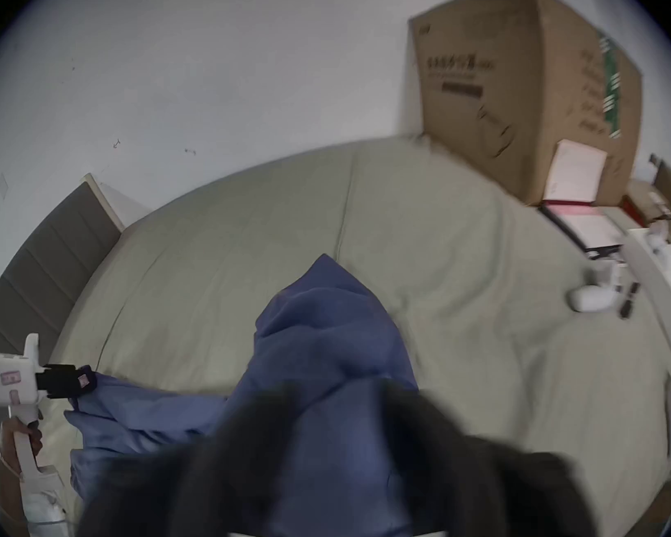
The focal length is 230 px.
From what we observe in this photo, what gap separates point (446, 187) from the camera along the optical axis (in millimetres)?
438

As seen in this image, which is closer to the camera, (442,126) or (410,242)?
(410,242)

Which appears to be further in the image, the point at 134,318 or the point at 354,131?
the point at 354,131

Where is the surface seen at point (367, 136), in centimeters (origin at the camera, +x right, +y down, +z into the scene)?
(12.3, -51.5, 81.7)

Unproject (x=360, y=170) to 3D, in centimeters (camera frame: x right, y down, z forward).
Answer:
(6.3, -24.9, 56.1)

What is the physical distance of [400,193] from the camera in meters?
0.45

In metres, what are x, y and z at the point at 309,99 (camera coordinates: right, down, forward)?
(-0.093, -0.612, 0.702)

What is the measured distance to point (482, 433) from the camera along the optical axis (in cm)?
14.5

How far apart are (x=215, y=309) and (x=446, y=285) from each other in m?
0.33

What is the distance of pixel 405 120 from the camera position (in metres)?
0.78

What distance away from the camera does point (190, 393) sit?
22.5 cm

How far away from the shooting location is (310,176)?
59.6cm

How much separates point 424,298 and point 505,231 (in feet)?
0.68

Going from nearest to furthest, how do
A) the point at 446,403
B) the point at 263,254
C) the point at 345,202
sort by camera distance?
the point at 446,403
the point at 263,254
the point at 345,202

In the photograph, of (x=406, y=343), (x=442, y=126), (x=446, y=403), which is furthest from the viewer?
(x=442, y=126)

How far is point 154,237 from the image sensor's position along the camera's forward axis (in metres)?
0.60

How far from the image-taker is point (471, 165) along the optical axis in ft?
1.69

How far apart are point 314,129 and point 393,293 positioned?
768 mm

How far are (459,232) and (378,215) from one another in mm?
140

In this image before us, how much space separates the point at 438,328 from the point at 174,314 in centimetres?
39.9

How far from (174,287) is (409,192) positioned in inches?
19.77

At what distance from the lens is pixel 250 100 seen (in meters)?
0.67

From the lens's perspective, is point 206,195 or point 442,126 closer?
point 442,126
